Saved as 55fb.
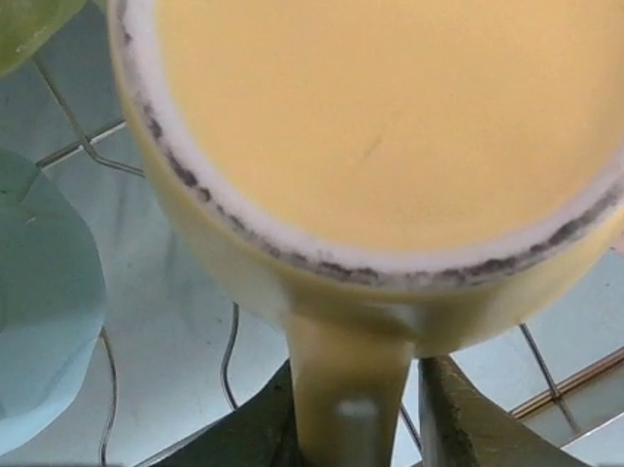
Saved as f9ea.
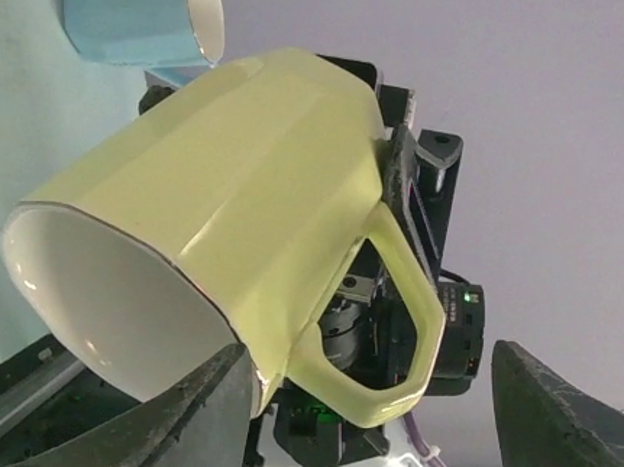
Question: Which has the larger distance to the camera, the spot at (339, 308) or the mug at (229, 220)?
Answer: spot at (339, 308)

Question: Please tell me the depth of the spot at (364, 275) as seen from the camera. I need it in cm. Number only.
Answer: 27.6

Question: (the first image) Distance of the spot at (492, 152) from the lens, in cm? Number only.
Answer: 6.9

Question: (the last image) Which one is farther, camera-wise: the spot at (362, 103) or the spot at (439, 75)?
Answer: spot at (439, 75)

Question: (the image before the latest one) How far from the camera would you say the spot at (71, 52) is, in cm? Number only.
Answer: 21.2

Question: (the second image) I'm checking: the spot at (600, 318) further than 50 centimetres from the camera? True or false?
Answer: True.

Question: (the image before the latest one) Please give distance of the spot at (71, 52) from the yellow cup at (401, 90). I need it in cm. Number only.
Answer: 17.0

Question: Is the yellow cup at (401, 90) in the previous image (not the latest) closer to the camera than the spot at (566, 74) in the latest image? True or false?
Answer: True.

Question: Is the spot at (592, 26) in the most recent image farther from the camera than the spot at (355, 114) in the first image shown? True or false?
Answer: True.

